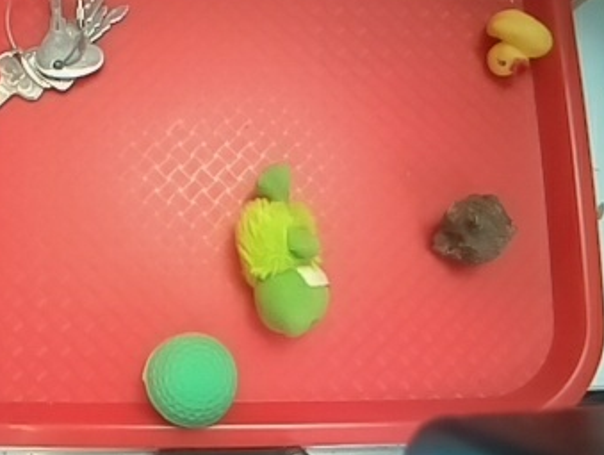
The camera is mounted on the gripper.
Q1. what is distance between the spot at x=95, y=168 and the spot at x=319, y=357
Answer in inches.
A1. 5.6 inches.

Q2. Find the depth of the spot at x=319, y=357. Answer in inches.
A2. 11.3 inches.

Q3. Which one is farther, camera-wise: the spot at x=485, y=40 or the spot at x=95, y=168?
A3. The spot at x=485, y=40.

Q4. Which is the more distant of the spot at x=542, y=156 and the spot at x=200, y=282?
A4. The spot at x=542, y=156.

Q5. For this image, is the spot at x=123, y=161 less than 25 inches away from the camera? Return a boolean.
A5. True

